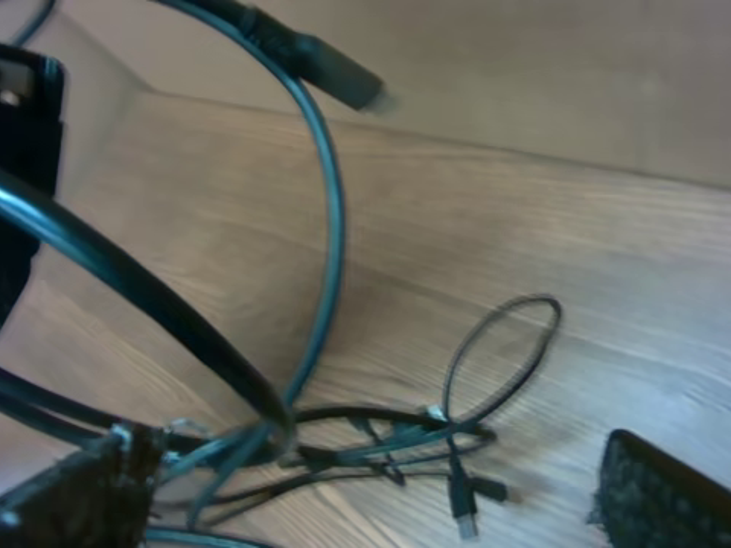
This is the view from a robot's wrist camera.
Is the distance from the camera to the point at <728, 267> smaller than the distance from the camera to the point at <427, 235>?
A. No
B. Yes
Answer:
B
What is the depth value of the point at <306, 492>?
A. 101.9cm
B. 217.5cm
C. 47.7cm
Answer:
C
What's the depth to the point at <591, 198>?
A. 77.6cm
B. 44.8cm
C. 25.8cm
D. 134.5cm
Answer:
B
